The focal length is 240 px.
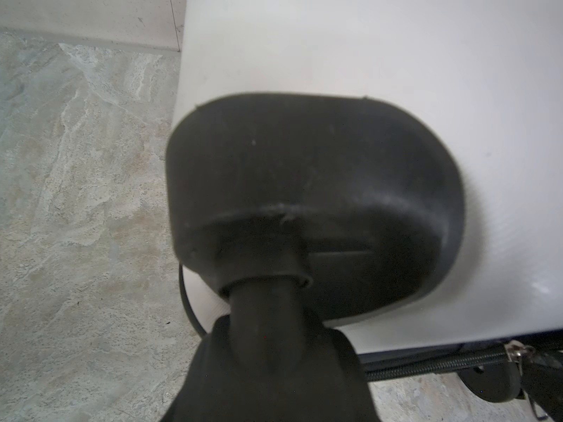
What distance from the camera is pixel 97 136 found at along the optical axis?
292 mm

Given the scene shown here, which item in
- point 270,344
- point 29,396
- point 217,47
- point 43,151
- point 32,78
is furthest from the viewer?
point 32,78

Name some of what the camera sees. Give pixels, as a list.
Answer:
- black caster wheel (270,329)

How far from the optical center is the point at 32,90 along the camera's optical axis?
0.301 metres

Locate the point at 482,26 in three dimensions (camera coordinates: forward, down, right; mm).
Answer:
(63, -42, 49)

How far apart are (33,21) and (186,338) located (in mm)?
504

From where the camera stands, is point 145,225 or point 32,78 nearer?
point 145,225

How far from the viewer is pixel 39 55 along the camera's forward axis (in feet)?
1.072

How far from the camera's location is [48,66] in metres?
0.322

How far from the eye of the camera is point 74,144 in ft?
0.922

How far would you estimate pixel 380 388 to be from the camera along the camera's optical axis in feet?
0.784

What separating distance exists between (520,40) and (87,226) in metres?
0.330

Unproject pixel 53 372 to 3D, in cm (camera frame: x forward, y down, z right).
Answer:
(18.9, 13.3, -20.1)

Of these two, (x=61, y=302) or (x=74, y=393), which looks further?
(x=61, y=302)

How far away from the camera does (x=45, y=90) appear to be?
12.02 inches

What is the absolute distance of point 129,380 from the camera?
7.81 inches

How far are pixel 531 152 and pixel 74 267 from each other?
32.4 cm

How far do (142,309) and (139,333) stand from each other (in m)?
0.021
